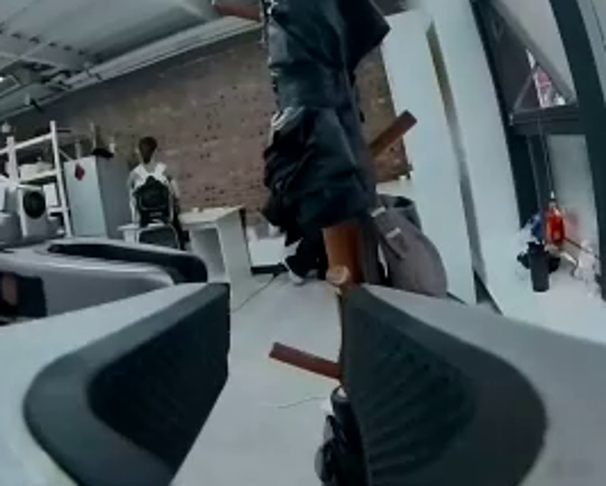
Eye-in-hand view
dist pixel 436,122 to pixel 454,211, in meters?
Taking depth into account, pixel 436,122 and pixel 454,211 are 0.53 meters apart.

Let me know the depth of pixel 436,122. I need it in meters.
Measured from the camera, pixel 436,122 is 1.85 meters away.

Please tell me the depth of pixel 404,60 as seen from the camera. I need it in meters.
Judging by eye, pixel 404,60 is 1.80 meters from the camera.

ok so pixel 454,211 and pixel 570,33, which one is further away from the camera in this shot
Measured from the camera, the farther of pixel 454,211 and pixel 570,33 is pixel 454,211.

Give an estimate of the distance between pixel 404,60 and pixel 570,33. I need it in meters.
In the real scene, pixel 404,60 and pixel 570,33 are separated by 1.08 meters, point to point.

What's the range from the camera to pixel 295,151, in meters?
Looking through the camera, pixel 295,151 is about 0.24 meters away.

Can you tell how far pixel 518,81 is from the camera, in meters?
Pixel 518,81 appears at a camera distance of 1.63 meters.

